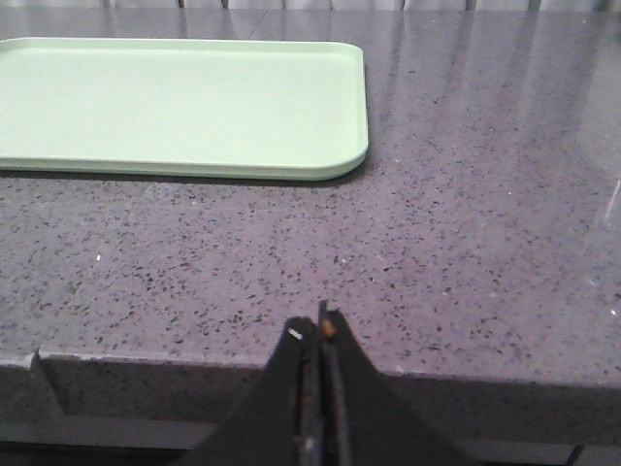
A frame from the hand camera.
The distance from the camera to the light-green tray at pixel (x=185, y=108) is 14.5 inches.
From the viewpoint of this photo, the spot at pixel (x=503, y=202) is 10.3 inches away.
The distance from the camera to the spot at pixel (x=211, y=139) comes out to 12.8 inches.
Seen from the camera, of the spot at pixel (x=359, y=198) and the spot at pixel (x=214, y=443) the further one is the spot at pixel (x=359, y=198).
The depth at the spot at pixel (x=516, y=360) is 6.9 inches.
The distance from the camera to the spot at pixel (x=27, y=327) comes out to 7.4 inches.
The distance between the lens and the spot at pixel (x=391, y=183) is 11.0 inches.
